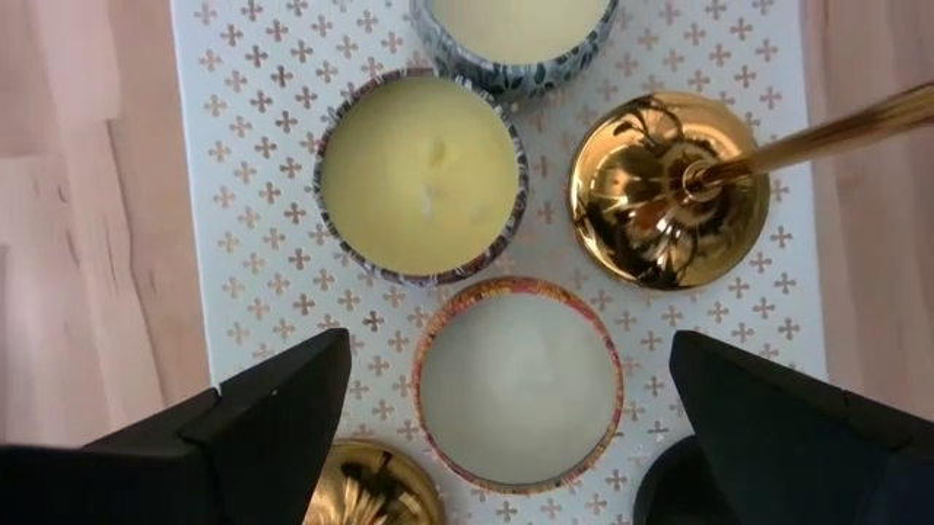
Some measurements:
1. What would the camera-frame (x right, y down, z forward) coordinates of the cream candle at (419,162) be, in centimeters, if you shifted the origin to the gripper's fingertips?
(-2.5, -4.9, 2.4)
